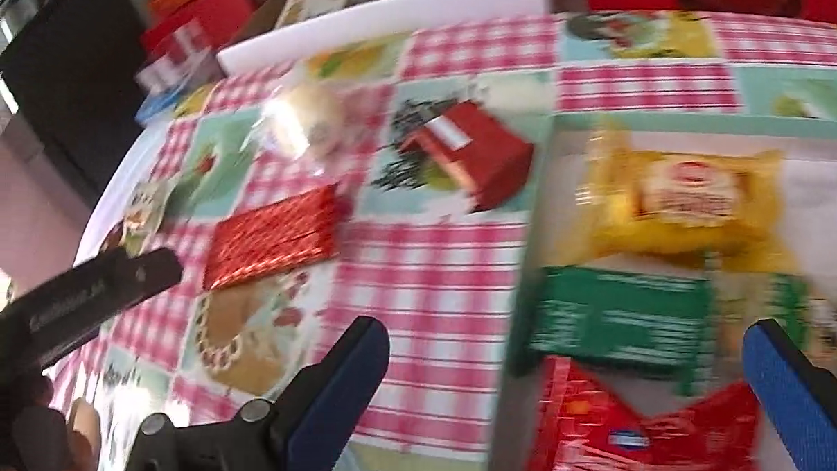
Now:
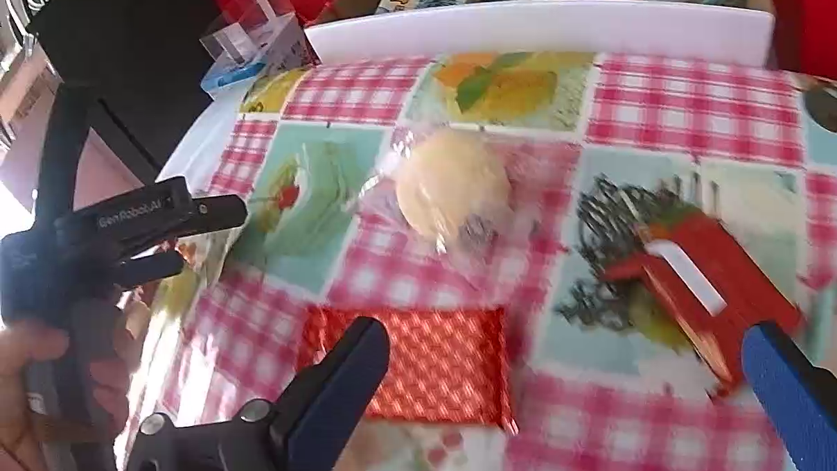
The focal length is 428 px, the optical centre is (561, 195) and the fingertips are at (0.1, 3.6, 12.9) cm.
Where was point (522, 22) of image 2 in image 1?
[367, 18]
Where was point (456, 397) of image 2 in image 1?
[301, 243]
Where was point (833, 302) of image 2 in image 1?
[549, 130]
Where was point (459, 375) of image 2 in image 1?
[304, 230]
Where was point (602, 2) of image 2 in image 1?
out of view
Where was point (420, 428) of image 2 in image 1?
[282, 276]
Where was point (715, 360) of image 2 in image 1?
[462, 177]
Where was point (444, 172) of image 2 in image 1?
[298, 103]
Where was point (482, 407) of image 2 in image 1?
[316, 244]
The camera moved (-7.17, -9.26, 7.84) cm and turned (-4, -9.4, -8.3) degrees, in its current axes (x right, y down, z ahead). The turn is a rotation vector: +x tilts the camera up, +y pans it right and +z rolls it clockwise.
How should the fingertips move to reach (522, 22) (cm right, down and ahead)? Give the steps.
Same point in image 1: (367, 18)
Lens distortion: too large to triangulate
Estimated depth ≈ 28.4 cm
Right of the camera ≈ -2.7 cm
Down from the camera ≈ -12.2 cm
From the fingertips = (right, down, depth) - fingertips = (-2.7, -12.2, 28.4) - (0.1, 3.6, 12.9) = (-2.8, -15.8, 15.5) cm
Between the fingers? no
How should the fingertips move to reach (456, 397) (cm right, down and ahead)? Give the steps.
Same point in image 1: (301, 243)
Lens distortion: too large to triangulate
Estimated depth ≈ 16.1 cm
Right of the camera ≈ -4.4 cm
Down from the camera ≈ 8.4 cm
From the fingertips = (right, down, depth) - fingertips = (-4.4, 8.4, 16.1) - (0.1, 3.6, 12.9) = (-4.5, 4.8, 3.2) cm
Between the fingers? no
